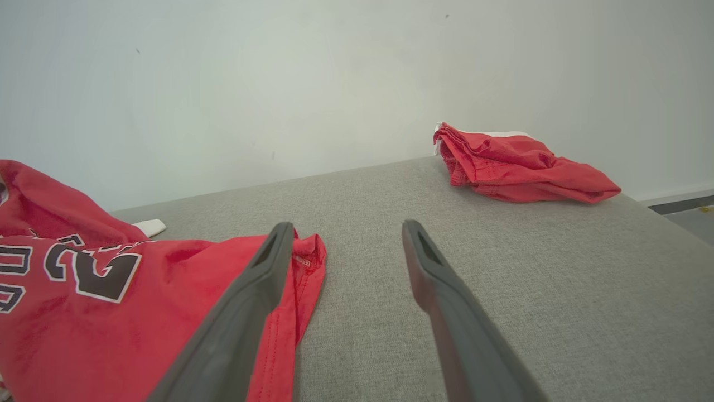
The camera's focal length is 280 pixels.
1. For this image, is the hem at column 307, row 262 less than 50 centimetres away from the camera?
Yes.
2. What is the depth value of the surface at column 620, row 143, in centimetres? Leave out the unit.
60.2
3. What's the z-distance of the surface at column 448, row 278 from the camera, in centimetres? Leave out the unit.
8.1
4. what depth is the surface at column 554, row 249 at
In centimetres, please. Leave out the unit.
23.0
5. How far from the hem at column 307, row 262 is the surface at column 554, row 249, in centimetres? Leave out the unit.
21.2
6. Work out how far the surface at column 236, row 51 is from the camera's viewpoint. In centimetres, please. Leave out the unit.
50.0
